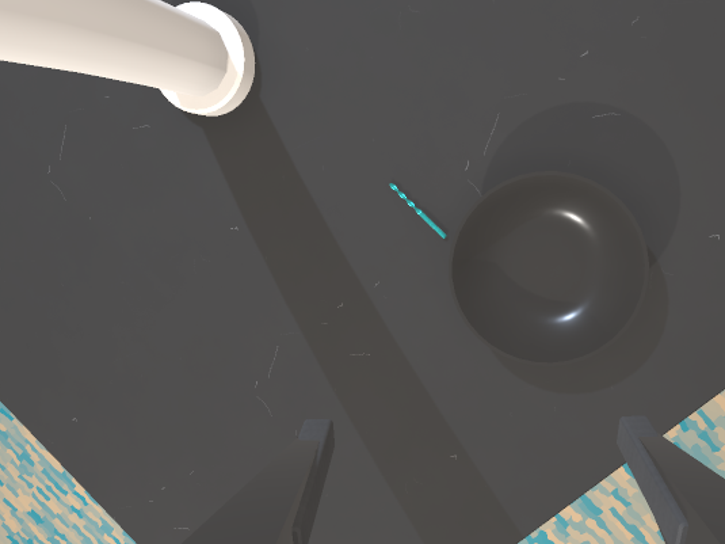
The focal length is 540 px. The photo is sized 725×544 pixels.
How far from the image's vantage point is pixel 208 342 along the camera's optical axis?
0.560 m

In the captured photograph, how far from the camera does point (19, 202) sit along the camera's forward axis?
23.91 inches

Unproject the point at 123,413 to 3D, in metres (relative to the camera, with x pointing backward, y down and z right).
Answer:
(-0.608, 0.149, -0.246)

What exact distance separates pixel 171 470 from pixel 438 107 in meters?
0.459

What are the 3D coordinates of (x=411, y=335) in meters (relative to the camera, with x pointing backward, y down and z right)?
(-0.487, 0.058, 0.046)

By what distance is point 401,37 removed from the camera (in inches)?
17.75

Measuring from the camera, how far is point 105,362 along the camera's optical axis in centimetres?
60.5

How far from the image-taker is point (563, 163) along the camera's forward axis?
1.381ft

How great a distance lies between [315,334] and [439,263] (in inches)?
5.46

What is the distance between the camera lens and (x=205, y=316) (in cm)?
55.6

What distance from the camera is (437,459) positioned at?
1.629ft

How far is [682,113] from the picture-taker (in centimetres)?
38.6

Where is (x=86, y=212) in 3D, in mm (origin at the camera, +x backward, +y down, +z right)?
(-582, -57, -267)

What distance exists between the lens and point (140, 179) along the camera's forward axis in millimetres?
556
